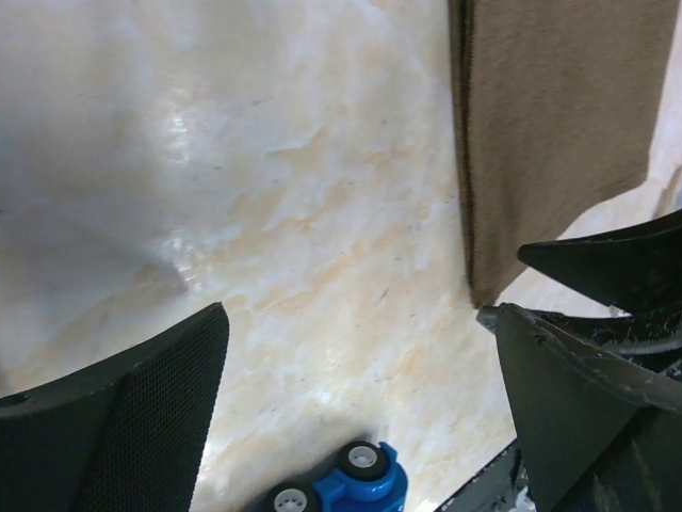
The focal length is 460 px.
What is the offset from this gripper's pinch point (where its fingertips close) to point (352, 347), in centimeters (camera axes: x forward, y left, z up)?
(8.3, 0.1, -2.6)

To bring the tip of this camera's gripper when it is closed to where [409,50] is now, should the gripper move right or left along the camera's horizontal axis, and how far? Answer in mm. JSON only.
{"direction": "right", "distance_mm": 22}

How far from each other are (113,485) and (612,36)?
0.379 m

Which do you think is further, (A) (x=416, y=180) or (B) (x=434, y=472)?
(B) (x=434, y=472)

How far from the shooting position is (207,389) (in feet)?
0.425

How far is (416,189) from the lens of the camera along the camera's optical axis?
224mm

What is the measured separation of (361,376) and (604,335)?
120mm

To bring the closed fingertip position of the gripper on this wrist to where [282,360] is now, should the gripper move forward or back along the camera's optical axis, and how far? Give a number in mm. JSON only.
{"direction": "forward", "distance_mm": 53}

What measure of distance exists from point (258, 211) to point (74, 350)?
0.238 feet

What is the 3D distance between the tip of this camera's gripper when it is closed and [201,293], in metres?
0.058

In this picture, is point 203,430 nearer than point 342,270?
Yes

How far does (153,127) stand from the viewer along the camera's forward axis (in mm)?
135

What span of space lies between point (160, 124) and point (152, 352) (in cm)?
6.9

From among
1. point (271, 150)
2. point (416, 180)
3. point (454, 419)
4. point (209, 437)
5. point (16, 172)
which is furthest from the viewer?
point (454, 419)

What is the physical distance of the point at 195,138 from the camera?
0.144 metres

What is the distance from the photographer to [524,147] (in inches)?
11.00

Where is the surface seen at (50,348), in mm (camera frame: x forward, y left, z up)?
(137, 84, -27)

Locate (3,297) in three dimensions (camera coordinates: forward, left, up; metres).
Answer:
(0.124, 0.089, -0.011)

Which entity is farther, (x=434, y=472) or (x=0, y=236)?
(x=434, y=472)

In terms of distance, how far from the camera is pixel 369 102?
0.186 meters

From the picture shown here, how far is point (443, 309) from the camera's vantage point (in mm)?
280

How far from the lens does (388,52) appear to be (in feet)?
0.601

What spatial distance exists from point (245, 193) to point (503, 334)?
98 millimetres

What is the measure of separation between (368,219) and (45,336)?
0.420 ft

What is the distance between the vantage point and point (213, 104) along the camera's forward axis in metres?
0.144

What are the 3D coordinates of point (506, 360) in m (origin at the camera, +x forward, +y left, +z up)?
(0.135, -0.049, -0.031)

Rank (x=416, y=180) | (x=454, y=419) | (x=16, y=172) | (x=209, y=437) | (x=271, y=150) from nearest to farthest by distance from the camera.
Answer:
(x=16, y=172), (x=271, y=150), (x=209, y=437), (x=416, y=180), (x=454, y=419)
